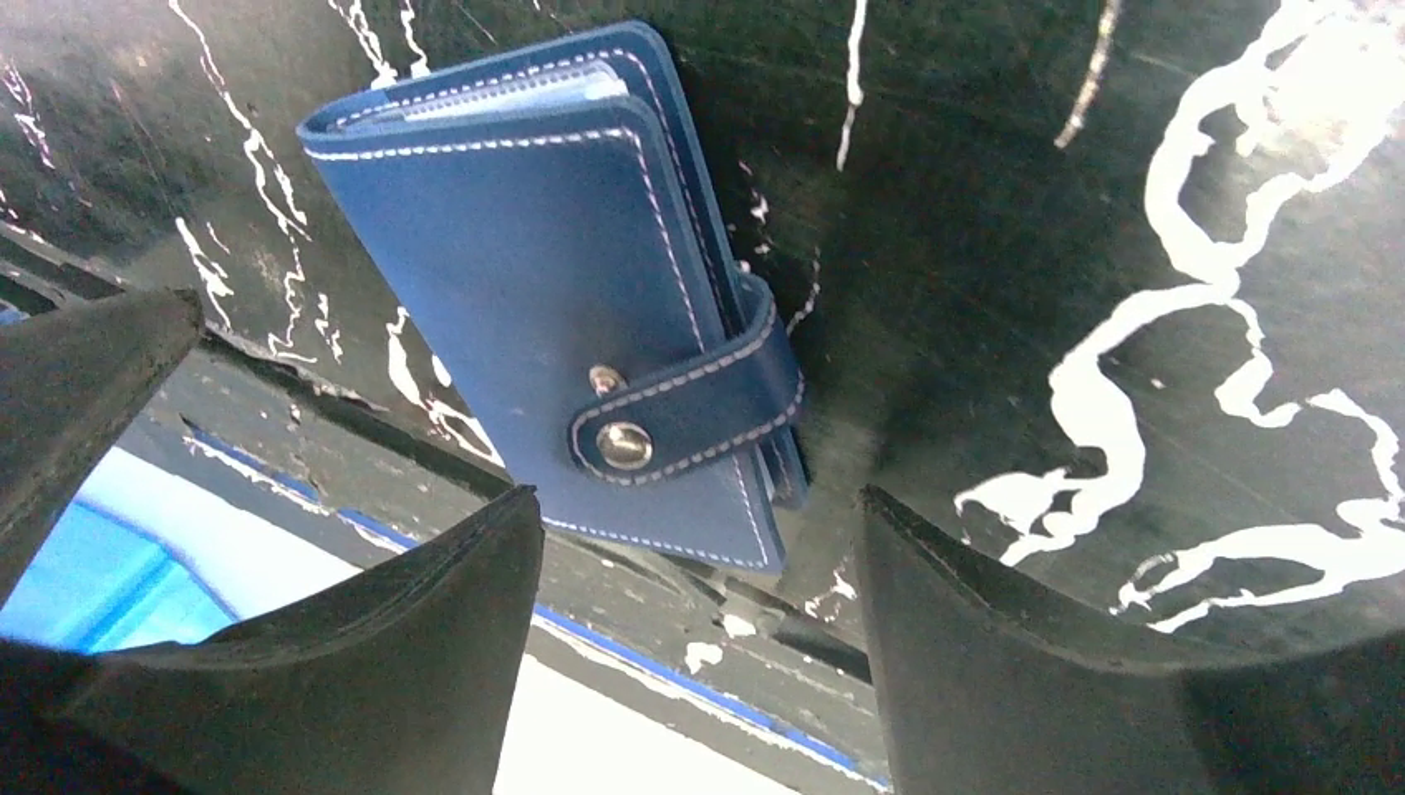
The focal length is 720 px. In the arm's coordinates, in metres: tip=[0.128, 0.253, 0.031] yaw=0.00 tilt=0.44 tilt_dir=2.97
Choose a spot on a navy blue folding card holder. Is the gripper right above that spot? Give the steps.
Navy blue folding card holder: pixel (514, 173)
Going straight down, the gripper lands at: (694, 496)
Error right in the picture ≈ -0.028 m
Error up in the picture ≈ 0.068 m
Picture right, in the arm's axes = (cos(yaw), sin(yaw)) = (cos(0.00), sin(0.00)) = (1.000, 0.000)
Picture up, in the arm's axes = (-sin(yaw), cos(yaw)) = (0.000, 1.000)
Move = error right · picture right + error up · picture up = -0.028 · (1.000, 0.000) + 0.068 · (0.000, 1.000) = (-0.028, 0.068) m
Target = tip + move = (0.128, 0.253) + (-0.028, 0.068) = (0.100, 0.321) m
Length of the move = √((-0.028)² + 0.068²) = 0.074 m
Lined up (within 0.02 m)? 0.074 ≥ 0.02, so no
